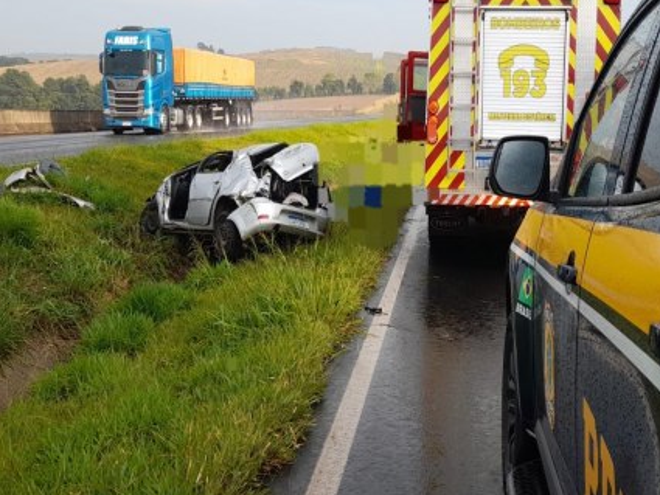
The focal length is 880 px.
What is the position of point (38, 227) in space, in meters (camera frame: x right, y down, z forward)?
(-2.81, -0.19, 8.80)

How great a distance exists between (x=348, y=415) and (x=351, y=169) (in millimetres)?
10146

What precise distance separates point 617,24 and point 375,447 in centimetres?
672

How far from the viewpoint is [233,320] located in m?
6.57

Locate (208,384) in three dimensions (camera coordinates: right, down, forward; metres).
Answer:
(-0.68, 0.77, 5.06)

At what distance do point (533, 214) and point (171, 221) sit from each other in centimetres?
689

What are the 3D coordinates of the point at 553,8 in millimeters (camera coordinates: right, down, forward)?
(2389, -2558, 9343)

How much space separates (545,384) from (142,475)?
183 centimetres

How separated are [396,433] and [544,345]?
209cm

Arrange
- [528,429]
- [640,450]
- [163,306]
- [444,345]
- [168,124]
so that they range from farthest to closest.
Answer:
[168,124] > [163,306] > [444,345] > [528,429] > [640,450]

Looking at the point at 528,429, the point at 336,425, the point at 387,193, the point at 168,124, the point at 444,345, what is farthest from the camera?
the point at 168,124

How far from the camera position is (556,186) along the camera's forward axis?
3.21 metres

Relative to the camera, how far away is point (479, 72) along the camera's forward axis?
950 centimetres

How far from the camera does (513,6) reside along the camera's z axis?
9.38 m

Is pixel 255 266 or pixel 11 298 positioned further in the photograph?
pixel 255 266

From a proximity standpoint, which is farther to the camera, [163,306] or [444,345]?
[163,306]

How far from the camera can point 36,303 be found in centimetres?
754

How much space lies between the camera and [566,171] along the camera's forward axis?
10.2ft

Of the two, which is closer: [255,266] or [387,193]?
[255,266]

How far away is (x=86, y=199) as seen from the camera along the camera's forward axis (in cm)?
1092

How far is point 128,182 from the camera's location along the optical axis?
13495 mm

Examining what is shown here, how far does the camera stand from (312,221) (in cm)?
976

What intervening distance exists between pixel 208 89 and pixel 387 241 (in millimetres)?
36273
